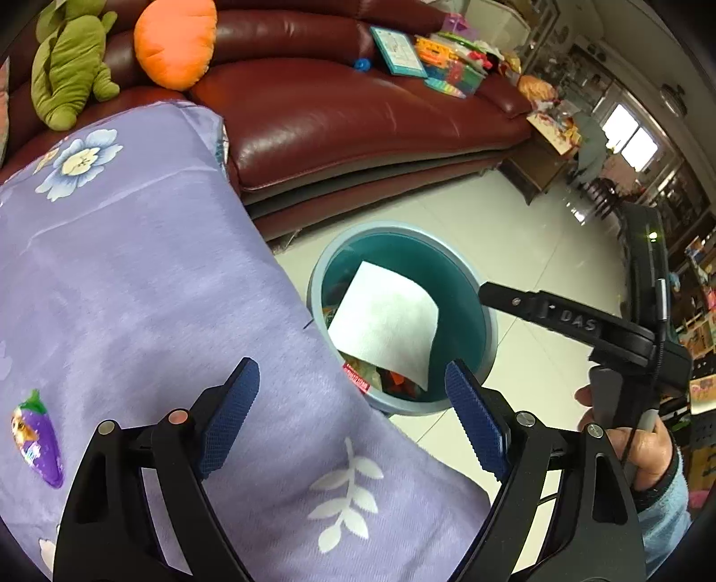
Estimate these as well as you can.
the depth at the towel at x=385, y=323?

The camera is 312 mm from the towel at x=385, y=323.

How far away does the purple floral cloth at x=148, y=287 sit from the point where this was shot?

Estimated at 155 mm.

Taking depth into account, what's the distance between the bin at x=490, y=323 and the towel at x=385, y=323?

About 135 mm.

The surface at x=164, y=284 and the bin at x=490, y=323: which one is nearer to the camera?

the surface at x=164, y=284

